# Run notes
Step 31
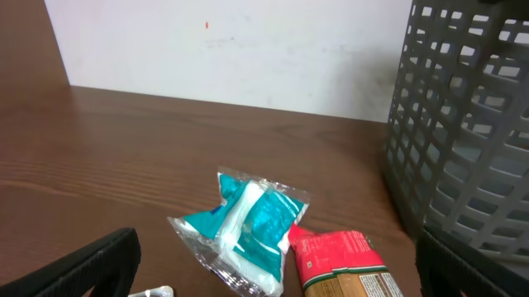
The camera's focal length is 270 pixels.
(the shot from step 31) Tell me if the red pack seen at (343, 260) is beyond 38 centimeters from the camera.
no
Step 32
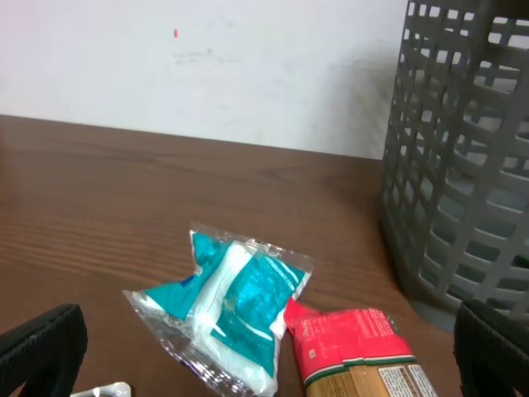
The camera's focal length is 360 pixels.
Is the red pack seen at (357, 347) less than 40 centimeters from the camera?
yes
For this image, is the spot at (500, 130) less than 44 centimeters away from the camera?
yes
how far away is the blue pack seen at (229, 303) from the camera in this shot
24.9 centimeters, roughly.
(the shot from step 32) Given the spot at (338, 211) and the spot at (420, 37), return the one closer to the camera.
The spot at (420, 37).
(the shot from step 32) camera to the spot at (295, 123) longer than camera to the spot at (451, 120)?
yes
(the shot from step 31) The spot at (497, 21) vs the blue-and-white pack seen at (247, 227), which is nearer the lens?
The spot at (497, 21) is nearer.
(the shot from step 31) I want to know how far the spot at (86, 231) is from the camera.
It's about 29.0 centimeters away.
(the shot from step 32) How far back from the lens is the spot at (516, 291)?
Estimated at 26.0 centimeters.
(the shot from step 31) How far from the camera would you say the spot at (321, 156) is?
I'd estimate 45.9 centimeters.
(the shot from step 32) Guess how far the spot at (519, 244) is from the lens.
Depth: 23.5 centimeters.
